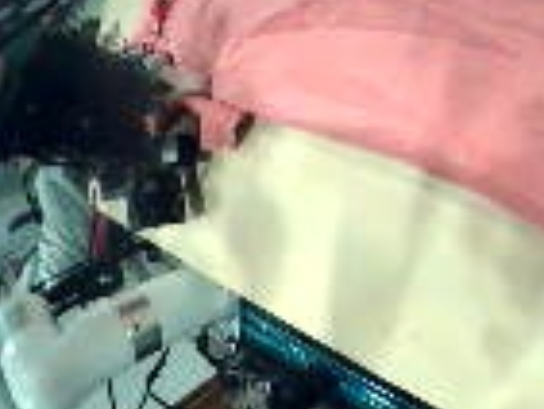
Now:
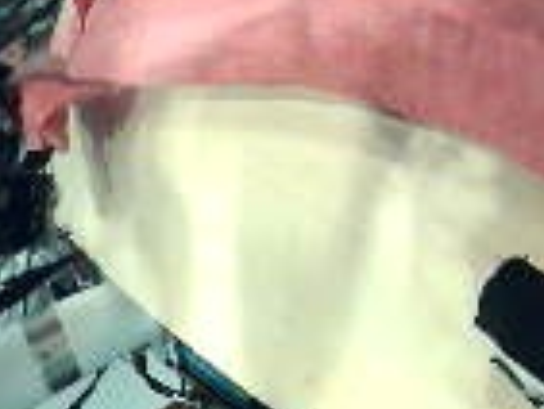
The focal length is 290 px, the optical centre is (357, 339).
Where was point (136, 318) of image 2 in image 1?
[216, 295]
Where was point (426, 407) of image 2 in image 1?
[458, 340]
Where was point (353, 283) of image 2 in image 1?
[418, 266]
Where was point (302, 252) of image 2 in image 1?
[386, 248]
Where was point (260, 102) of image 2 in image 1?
[362, 154]
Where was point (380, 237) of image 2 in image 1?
[436, 241]
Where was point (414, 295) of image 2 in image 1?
[454, 273]
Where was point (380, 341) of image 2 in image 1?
[432, 300]
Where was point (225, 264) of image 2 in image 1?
[325, 253]
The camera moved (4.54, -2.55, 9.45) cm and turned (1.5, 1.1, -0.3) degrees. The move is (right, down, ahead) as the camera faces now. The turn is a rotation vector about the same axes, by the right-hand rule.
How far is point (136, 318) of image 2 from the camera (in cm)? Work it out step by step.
Match in image 1: (216, 295)
Lens distortion: too large to triangulate
Depth ≈ 29.4 cm
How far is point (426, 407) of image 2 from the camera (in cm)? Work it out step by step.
Match in image 1: (458, 340)
Lens distortion: small
Corrected for the turn = (458, 340) rotated by (-1.5, -1.1, 0.3) degrees = (452, 348)
Shift in y = 348 - 407 = -59 px
Pixels from centre = 348 - 339 = 9 px
Depth = (focal length * move down - pixels from centre * move ahead) / shift = (290 * (-2.55) - 9 * 9.45) / (-59) = (-739.5 - 85.05) / (-59) = -824.55 / (-59) = 14.0 cm
